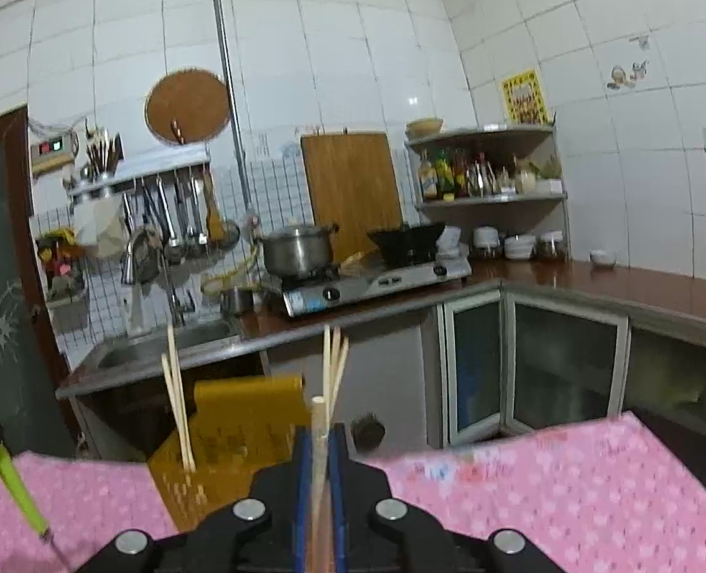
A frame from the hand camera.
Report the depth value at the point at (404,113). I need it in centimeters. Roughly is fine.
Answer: 183 cm.
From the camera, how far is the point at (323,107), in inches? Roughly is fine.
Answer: 65 in.
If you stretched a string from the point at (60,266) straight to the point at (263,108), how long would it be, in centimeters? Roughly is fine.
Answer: 110 cm.
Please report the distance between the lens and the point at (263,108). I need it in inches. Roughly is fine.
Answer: 61 in.
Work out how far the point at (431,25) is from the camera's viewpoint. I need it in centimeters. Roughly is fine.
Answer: 188 cm.
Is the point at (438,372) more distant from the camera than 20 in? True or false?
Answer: True.
